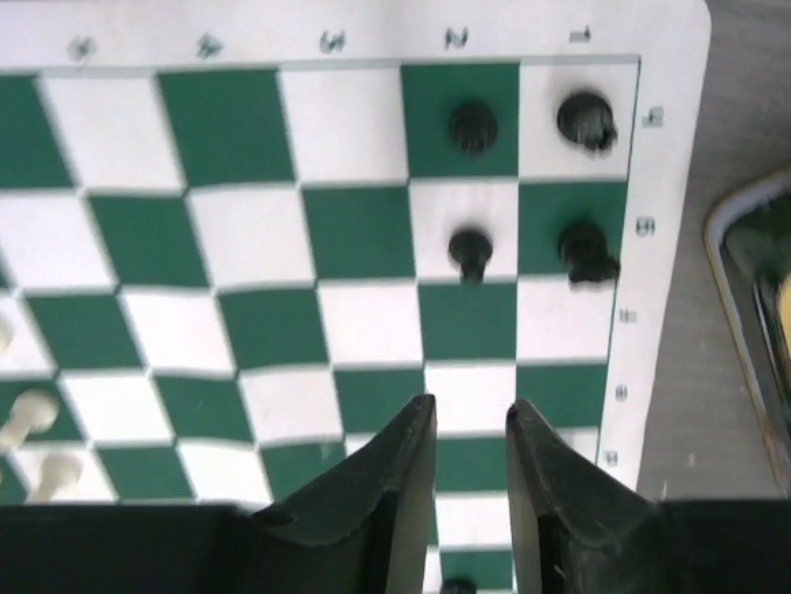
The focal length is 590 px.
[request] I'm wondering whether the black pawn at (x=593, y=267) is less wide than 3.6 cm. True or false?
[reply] True
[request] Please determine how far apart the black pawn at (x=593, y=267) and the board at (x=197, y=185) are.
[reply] Straight line: 13.4 cm.
